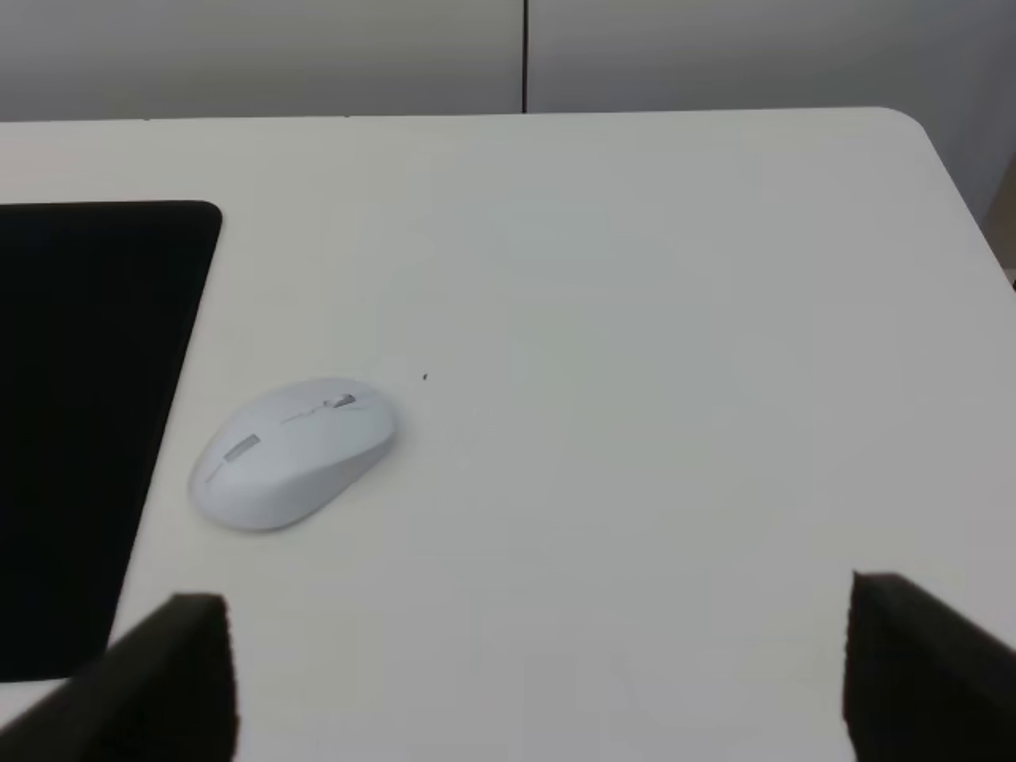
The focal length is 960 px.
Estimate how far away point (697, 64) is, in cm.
71.9
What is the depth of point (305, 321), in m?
0.52
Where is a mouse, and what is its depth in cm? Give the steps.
Position in the image: (294, 451)
Edges: (208, 518), (369, 386)
Span in pixels = √((369 - 208)² + (518 - 386)²) = 208 px
True span ≈ 9.8 cm
Distance = focal length × true span / span in pixels = 960 × 9.8 / 208 = 45.2 cm
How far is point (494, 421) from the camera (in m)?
0.48
